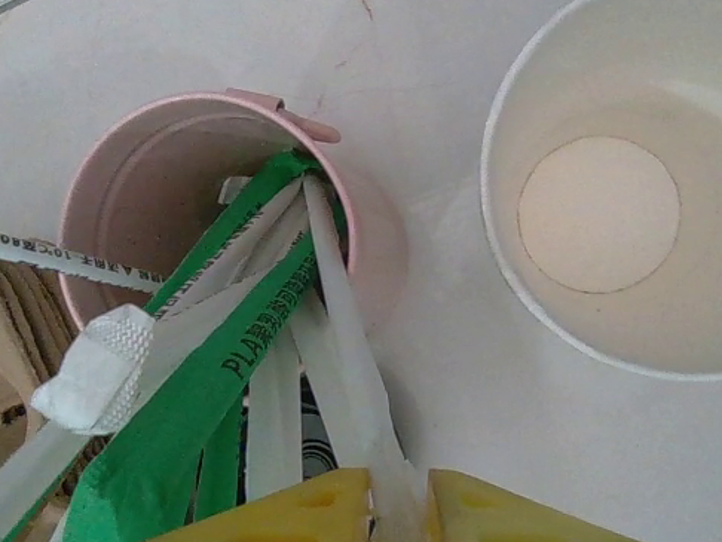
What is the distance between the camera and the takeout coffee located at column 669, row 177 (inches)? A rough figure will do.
8 in
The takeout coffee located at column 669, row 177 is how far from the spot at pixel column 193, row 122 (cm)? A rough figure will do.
17 cm
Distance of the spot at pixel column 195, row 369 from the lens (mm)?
104 mm
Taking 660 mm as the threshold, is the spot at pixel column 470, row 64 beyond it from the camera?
no
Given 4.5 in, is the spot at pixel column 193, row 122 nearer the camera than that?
no
